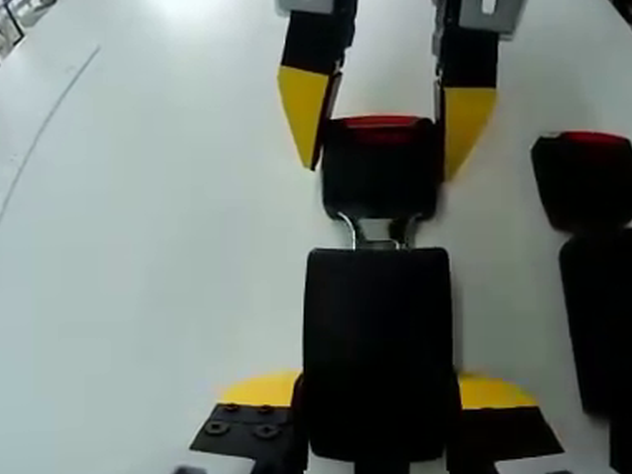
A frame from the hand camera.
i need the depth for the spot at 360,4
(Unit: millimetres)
232 millimetres

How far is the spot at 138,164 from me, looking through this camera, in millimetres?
194 millimetres

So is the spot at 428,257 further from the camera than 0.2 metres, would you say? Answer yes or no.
No

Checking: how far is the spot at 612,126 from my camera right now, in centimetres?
15 centimetres

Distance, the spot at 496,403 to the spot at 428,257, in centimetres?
5 centimetres

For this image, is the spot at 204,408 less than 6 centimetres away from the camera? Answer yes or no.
No

